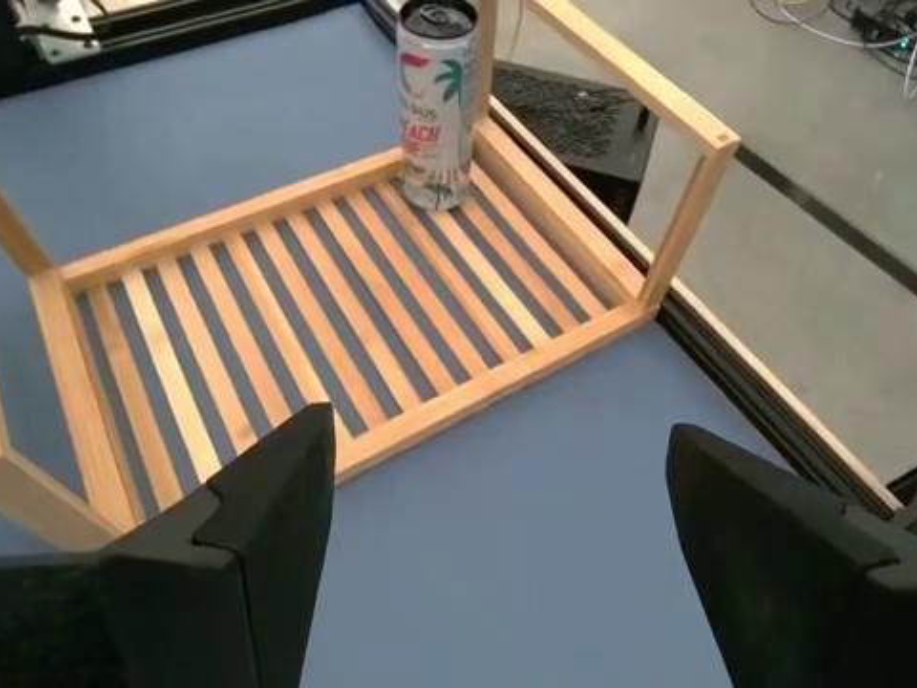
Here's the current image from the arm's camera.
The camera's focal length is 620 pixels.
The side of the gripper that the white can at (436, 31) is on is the left.
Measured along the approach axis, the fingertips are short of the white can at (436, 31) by 36 centimetres.
